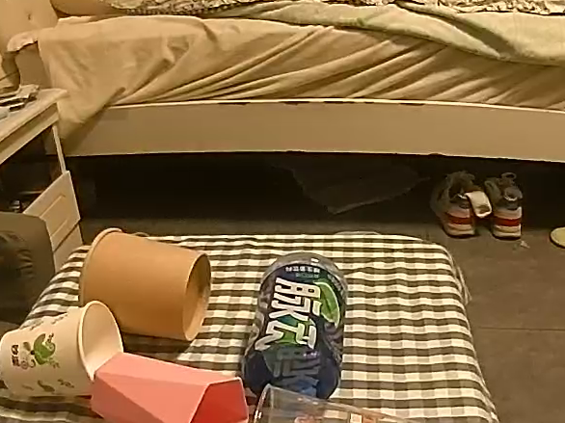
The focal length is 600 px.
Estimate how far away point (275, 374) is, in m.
0.385
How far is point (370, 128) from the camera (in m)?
1.416
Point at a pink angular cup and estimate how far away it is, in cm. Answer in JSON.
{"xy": [181, 413], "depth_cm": 34.0}
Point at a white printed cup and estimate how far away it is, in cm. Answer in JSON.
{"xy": [53, 356], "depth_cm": 38.9}
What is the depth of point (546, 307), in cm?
130.0
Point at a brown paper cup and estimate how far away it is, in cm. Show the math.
Pixel: (154, 287)
Edges: (132, 332), (157, 240)
Size in pixels = sqrt((157 - 132)**2 + (332 - 240)**2) = 95 px
Actual size ~ 7.5 cm
Distance = focal length * actual size / size in pixels = 600 * 7.5 / 95 = 47.4 cm
